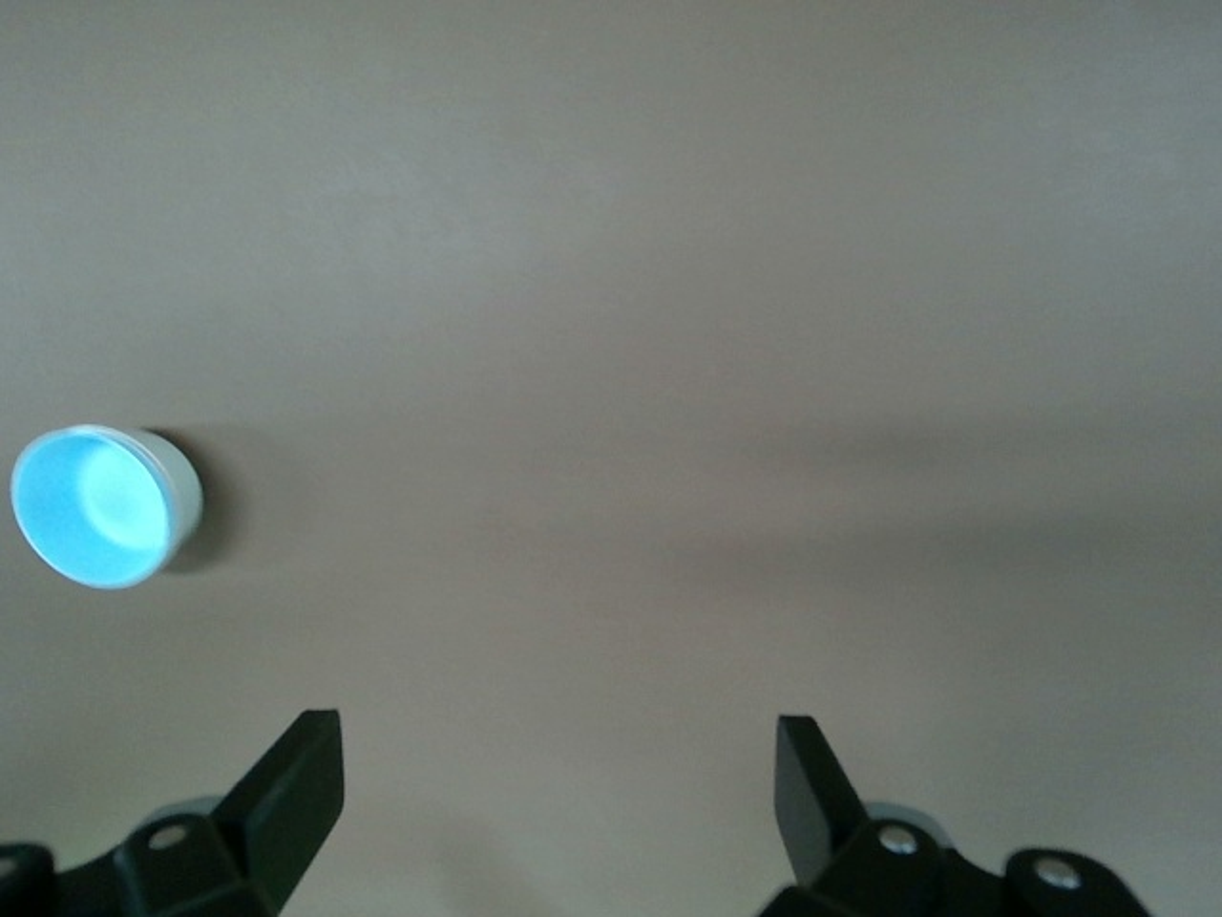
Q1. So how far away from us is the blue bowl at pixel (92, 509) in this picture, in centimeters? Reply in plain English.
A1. The distance between the lens and the blue bowl at pixel (92, 509) is 56.7 cm.

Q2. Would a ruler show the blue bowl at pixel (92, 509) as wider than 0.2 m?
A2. No

